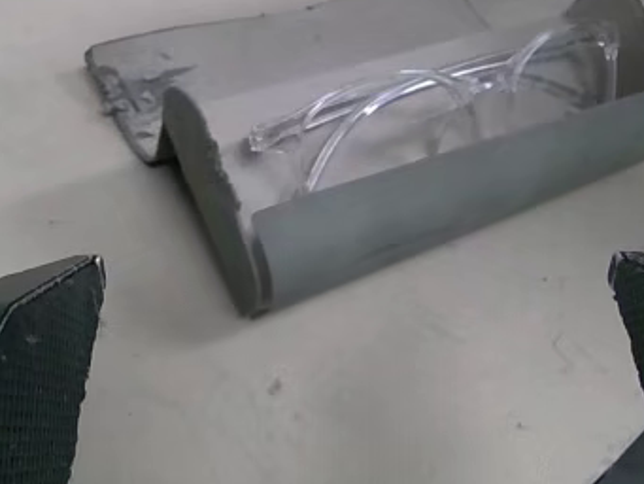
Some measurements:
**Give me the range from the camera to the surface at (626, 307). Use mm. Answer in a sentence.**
The estimated depth of the surface at (626, 307) from the camera is 102mm.

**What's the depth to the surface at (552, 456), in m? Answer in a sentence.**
Relative to the camera, the surface at (552, 456) sits at a depth of 0.164m.

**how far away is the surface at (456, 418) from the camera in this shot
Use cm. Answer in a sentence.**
The depth of the surface at (456, 418) is 16.7cm.

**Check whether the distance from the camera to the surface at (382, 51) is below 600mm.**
Yes

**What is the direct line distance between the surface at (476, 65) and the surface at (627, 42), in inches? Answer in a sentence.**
The direct distance between the surface at (476, 65) and the surface at (627, 42) works out to 2.3in.

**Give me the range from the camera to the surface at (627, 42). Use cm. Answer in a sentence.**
From the viewpoint of this photo, the surface at (627, 42) is 26.2cm away.

